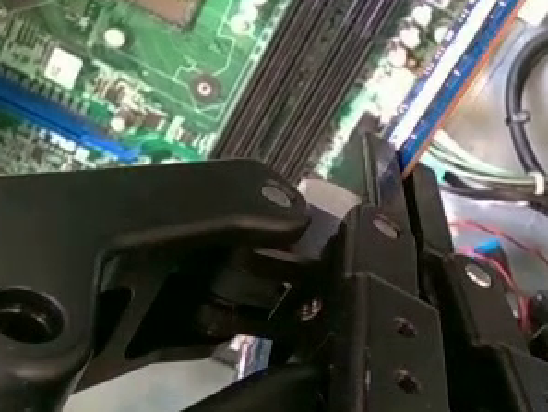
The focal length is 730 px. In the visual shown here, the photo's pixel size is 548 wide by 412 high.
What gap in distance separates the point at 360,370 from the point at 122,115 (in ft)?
0.774

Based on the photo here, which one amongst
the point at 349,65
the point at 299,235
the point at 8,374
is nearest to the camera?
the point at 8,374

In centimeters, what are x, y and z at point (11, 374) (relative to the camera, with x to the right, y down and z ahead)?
(-2.3, 1.5, 6.6)

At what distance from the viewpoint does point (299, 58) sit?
0.279 meters

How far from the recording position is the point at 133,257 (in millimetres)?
89

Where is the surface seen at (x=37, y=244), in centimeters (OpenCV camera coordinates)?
(-2.5, 0.4, 8.1)

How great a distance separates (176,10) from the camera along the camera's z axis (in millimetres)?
277

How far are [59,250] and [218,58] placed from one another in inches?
8.43

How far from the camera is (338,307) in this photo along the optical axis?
0.096 meters

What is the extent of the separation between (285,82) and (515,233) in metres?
0.130

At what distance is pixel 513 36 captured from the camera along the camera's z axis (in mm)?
286

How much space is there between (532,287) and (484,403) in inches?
10.30

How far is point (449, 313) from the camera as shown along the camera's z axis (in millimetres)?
113

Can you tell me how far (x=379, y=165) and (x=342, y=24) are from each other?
0.137 metres

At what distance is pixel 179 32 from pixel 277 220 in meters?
0.190

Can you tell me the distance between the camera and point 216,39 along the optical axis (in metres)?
0.283

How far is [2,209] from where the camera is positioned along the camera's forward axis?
0.083 meters

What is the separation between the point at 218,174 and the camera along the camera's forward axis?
0.366ft

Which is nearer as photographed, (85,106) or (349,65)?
(349,65)

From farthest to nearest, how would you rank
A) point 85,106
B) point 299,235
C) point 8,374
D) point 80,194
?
point 85,106, point 299,235, point 80,194, point 8,374

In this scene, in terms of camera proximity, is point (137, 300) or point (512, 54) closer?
point (137, 300)

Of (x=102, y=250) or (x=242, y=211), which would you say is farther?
(x=242, y=211)

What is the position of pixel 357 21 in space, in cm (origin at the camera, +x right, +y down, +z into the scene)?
(3.1, -6.9, 27.0)
